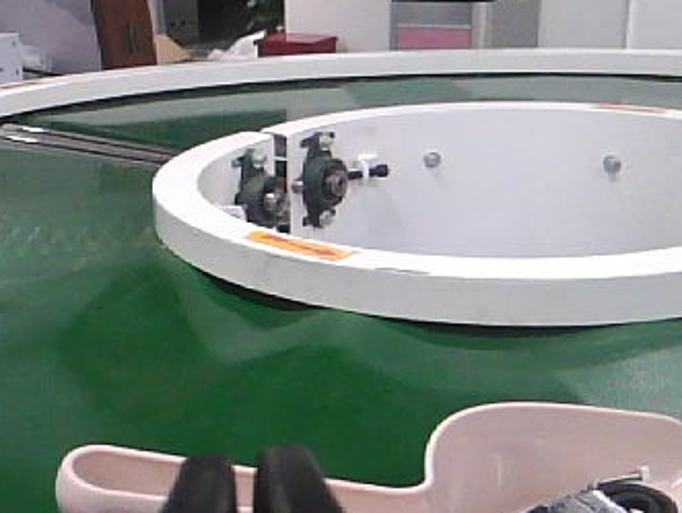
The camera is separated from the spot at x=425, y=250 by 117.6 centimeters.
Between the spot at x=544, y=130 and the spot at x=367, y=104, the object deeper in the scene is the spot at x=367, y=104.
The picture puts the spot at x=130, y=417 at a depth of 53.5 centimeters.
